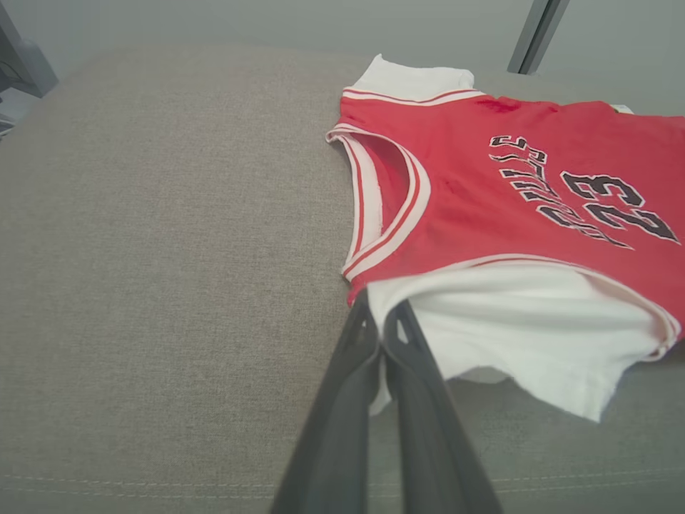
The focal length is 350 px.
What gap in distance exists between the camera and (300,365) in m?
0.22

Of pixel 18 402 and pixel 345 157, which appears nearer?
pixel 18 402

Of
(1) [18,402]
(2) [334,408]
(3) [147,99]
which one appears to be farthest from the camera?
(3) [147,99]

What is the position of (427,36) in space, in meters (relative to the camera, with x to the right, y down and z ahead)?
(0.169, -0.439, 0.684)

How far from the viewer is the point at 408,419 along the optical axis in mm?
65

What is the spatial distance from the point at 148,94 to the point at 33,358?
0.28 metres

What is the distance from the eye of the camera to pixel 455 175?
29.0 cm

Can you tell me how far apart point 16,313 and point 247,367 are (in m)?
0.15

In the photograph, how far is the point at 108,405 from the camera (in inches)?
8.15

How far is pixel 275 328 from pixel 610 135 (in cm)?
39.6

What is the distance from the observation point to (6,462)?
19.1cm

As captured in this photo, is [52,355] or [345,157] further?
[345,157]

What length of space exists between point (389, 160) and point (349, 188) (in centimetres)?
4.4

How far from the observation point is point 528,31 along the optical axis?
66.5 centimetres

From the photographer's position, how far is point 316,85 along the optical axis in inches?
15.35

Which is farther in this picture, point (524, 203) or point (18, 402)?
point (524, 203)

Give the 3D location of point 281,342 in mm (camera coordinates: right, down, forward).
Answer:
(-39, 55, 228)

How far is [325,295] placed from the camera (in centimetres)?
24.4

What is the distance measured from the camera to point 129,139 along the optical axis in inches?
13.16

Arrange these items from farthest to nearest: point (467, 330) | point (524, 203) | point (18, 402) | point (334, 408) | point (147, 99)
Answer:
point (147, 99), point (524, 203), point (18, 402), point (467, 330), point (334, 408)

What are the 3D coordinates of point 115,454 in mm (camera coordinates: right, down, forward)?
(-122, 106, 193)

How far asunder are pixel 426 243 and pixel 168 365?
185 millimetres

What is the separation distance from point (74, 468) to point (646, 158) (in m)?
0.53
